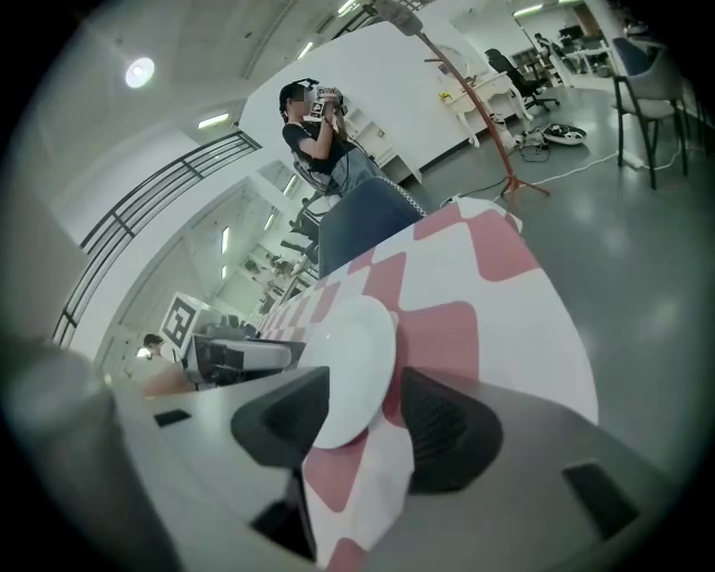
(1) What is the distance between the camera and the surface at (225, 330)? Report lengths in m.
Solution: 0.188 meters.
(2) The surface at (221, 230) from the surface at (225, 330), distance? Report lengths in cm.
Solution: 482.5 centimeters.
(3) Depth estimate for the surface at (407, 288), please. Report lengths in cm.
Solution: 16.1 centimeters.
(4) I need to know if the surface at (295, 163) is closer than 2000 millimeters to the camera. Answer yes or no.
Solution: Yes.
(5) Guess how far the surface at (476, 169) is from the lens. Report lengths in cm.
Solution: 151.0 centimeters.
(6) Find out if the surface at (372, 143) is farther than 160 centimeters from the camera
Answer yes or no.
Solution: Yes.
